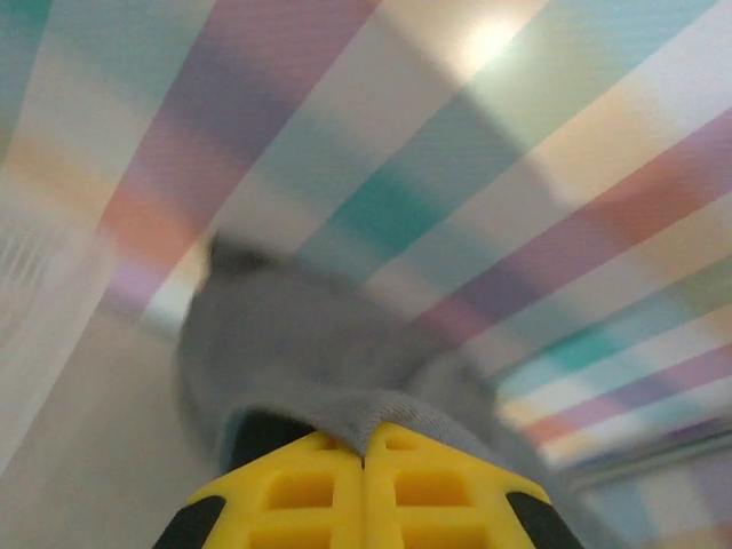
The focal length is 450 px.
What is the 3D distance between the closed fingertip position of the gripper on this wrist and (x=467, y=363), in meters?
0.552

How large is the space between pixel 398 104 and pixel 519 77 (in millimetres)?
94

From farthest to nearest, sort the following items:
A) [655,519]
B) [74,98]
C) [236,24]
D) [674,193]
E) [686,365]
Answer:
[655,519] → [686,365] → [674,193] → [74,98] → [236,24]

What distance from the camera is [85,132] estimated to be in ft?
1.250

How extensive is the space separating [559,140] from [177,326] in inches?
18.65

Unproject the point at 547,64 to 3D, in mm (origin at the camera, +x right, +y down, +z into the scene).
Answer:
(141, -159, 335)

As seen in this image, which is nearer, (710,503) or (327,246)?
(327,246)

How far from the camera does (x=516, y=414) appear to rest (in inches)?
28.71

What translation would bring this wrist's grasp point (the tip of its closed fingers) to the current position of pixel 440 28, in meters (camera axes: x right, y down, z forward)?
(0.057, -0.212, 0.225)

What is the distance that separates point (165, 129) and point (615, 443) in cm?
87.6

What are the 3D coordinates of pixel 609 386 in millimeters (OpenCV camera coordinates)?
(372, 164, 664)

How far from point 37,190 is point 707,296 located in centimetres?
72.4

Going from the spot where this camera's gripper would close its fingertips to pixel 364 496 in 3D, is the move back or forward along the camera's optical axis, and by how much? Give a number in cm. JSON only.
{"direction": "back", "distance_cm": 3.0}

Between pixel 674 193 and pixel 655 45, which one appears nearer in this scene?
pixel 655 45

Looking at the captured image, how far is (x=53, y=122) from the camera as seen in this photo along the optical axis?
375mm

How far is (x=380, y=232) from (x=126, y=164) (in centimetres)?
24.5

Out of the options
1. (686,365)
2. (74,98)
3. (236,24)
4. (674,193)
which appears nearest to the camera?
(236,24)

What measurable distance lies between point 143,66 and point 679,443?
3.143ft

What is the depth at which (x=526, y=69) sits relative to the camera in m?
0.337

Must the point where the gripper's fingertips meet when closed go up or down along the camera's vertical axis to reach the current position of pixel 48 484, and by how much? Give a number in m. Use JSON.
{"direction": "down", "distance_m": 0.150}

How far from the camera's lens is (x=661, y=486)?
2.612 feet

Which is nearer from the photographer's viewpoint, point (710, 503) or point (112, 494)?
point (112, 494)

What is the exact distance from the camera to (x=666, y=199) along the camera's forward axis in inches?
16.54

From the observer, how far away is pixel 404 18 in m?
0.315

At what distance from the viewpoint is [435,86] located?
349 millimetres

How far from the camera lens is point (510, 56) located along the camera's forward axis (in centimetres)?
33.1

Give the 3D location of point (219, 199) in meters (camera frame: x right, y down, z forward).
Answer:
(-0.135, -0.073, 0.431)
